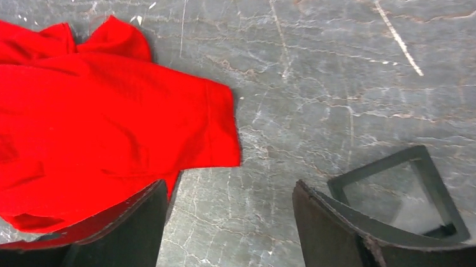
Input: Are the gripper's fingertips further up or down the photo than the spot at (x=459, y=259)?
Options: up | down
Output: up
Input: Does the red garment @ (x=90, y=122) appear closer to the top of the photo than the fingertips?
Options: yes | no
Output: yes
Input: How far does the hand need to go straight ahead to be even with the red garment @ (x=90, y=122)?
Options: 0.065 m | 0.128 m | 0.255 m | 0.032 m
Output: 0.065 m
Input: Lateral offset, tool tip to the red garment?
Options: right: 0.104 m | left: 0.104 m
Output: left: 0.104 m
